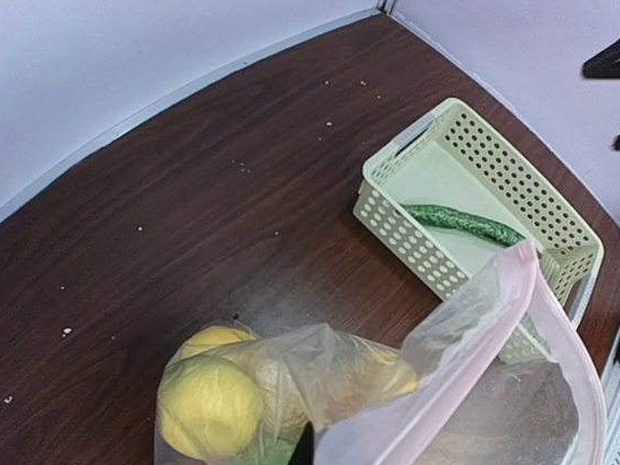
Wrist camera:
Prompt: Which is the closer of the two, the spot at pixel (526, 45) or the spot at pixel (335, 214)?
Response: the spot at pixel (335, 214)

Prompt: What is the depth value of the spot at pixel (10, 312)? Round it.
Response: 0.32 meters

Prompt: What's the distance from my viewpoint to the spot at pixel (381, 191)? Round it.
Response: 0.36 meters

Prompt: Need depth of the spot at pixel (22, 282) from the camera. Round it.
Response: 0.34 meters

